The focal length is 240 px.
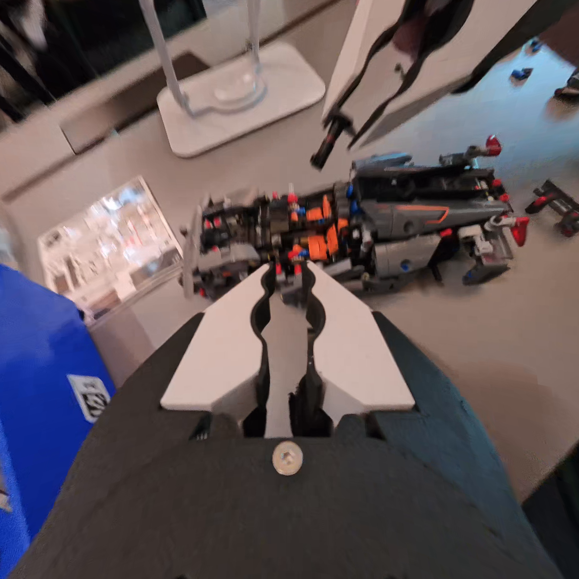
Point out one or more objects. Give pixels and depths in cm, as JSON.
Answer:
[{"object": "black pin", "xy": [326, 144], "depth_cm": 14.2}, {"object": "lego car", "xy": [344, 238], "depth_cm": 19.3}]

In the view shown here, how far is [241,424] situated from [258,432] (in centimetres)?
1.5

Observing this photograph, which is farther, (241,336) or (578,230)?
(578,230)

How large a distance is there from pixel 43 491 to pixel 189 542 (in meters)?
0.133

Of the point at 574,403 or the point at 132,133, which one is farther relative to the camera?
the point at 132,133

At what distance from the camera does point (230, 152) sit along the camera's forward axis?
1.034 feet

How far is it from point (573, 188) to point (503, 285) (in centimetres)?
12.7

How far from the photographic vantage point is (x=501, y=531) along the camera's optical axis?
43 millimetres

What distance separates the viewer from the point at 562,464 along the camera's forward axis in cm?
15.9

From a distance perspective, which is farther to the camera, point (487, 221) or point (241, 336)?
point (487, 221)

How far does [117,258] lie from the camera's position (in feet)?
0.904

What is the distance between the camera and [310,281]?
4.68 inches

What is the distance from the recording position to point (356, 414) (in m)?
0.063

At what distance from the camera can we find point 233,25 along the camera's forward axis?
44.3cm

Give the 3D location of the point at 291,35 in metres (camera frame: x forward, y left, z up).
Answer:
(0.399, -0.003, 0.417)

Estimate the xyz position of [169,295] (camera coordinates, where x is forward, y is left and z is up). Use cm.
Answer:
(24.8, 12.3, -0.6)

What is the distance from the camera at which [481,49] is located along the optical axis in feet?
0.381

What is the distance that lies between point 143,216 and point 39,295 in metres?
0.131
